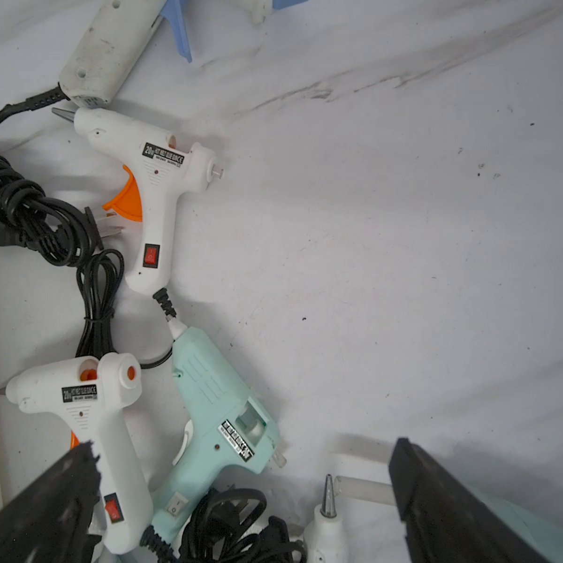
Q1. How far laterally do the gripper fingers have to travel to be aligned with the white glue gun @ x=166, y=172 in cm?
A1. 5.8 to the left

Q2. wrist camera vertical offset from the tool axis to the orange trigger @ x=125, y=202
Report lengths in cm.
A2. 3.4 up

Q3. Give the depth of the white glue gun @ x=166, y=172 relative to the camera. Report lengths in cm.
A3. 21.9

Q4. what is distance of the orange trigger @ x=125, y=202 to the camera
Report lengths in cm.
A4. 22.8

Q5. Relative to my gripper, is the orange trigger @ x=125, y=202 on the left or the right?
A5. left

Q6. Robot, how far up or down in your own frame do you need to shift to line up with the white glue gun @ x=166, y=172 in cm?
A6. 5.3 up

